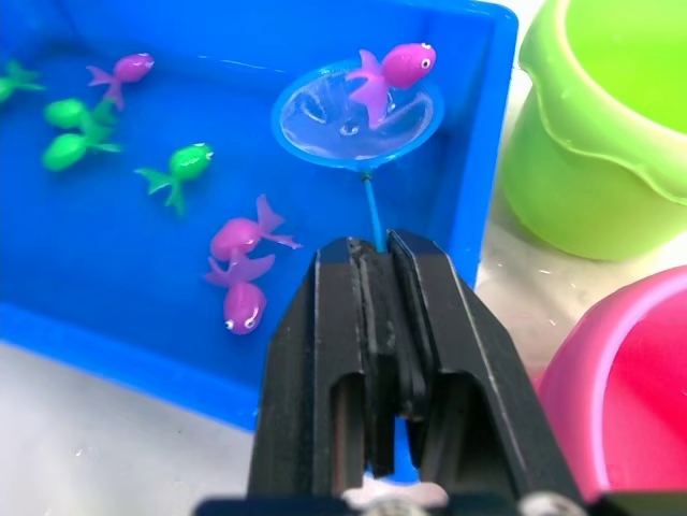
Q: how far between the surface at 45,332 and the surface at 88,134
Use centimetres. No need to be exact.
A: 14 centimeters
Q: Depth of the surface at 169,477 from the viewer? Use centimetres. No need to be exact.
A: 17 centimeters
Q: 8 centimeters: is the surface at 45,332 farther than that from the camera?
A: yes
